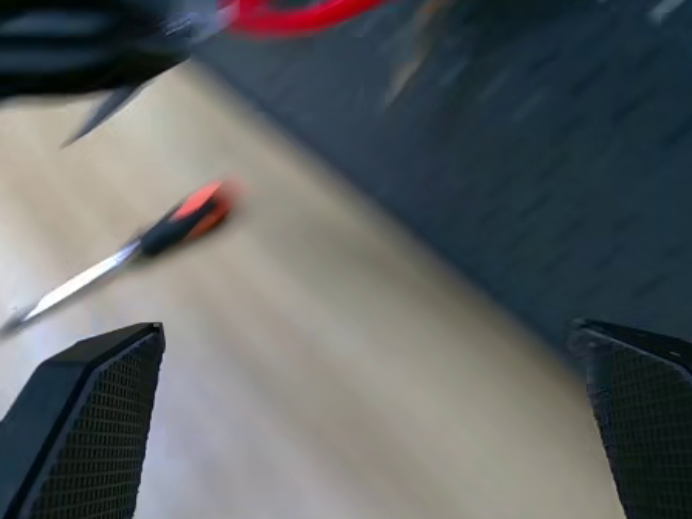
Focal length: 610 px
- Point (291, 292): less than 250 millimeters from camera?
= no
- camera to point (6, 440) distance pls
Use millimeters. Leave out the unit.
= 63
- Depth estimate for point (316, 419), please. Use millimeters. Leave out the unit.
= 335
- Tell me the distance from the viewpoint to point (30, 234). Use millimeters. Leave out the unit.
= 427
- How far away from the viewer does point (500, 214) sit? Use millimeters. Leave out the unit.
= 334
